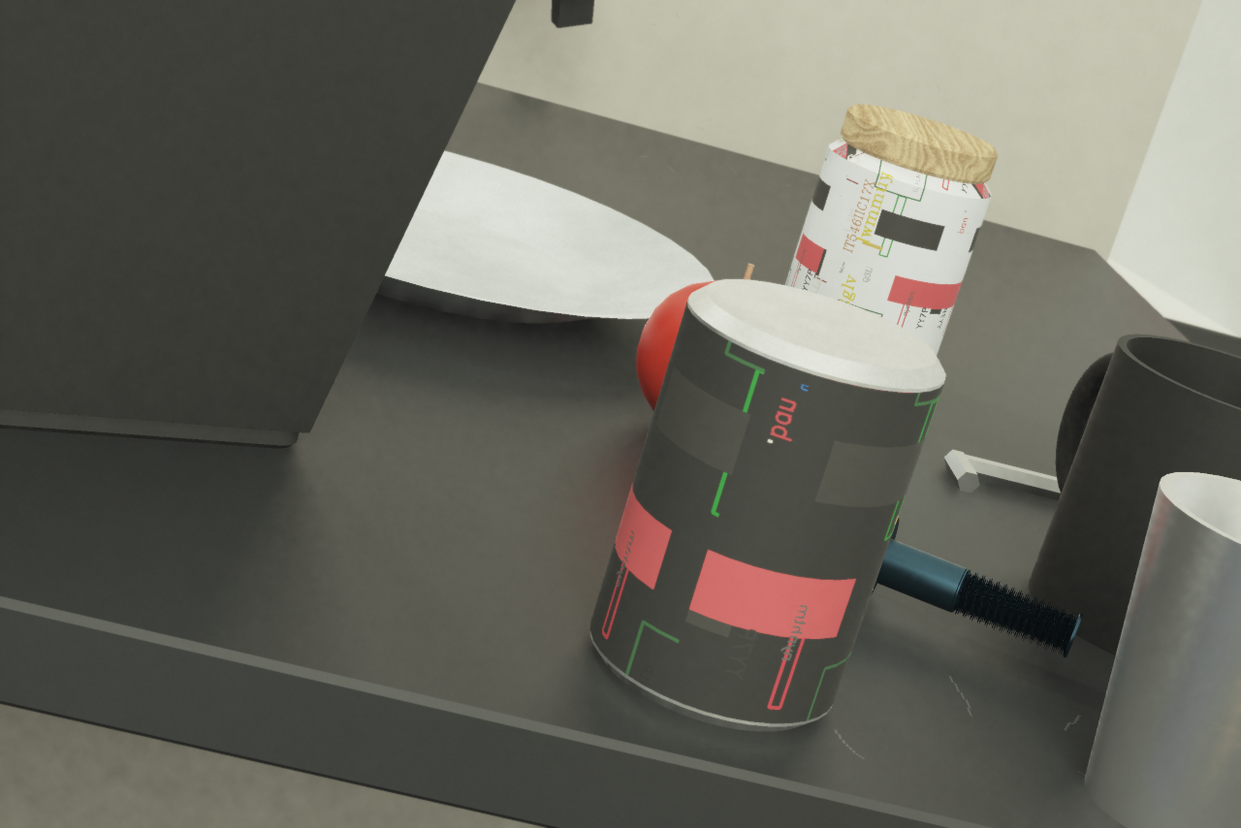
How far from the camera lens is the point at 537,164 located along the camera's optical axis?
1.207 meters

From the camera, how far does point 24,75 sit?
0.537 meters

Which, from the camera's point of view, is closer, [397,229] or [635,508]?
[635,508]

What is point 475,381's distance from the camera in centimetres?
79.4

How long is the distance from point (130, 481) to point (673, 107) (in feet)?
2.818

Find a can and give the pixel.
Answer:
(763, 504)

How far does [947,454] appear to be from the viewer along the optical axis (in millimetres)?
858

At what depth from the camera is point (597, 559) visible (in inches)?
25.88

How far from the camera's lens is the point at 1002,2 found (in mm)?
1405

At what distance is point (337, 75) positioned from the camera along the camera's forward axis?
1.871ft

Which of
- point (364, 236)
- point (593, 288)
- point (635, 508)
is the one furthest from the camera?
point (593, 288)

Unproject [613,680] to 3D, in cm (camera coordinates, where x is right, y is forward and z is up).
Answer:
(-0.2, 57.7, -7.5)

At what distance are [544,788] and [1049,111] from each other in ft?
3.253

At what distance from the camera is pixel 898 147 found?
89.1 centimetres

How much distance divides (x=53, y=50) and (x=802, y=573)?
240 mm

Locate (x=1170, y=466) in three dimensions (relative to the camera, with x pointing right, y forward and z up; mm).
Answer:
(184, 688, -18)

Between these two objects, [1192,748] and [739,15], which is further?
[739,15]

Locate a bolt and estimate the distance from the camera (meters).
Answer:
(973, 596), 0.671 meters

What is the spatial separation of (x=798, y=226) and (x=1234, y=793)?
71.9 centimetres
